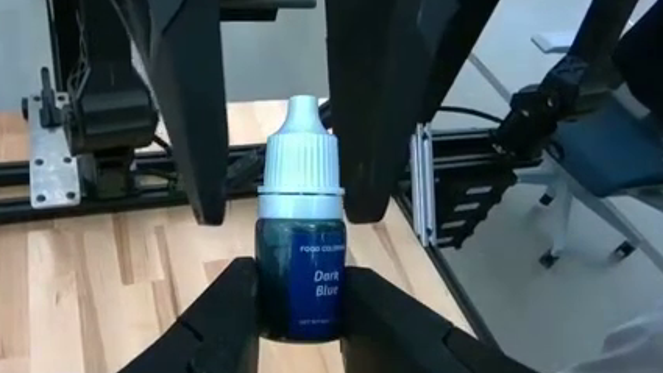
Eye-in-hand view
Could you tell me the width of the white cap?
1.4 cm.
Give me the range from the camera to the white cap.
9.8 cm.
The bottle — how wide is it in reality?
1.6 cm.
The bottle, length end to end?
4.9 cm.
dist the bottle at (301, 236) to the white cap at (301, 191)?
0.9 cm.
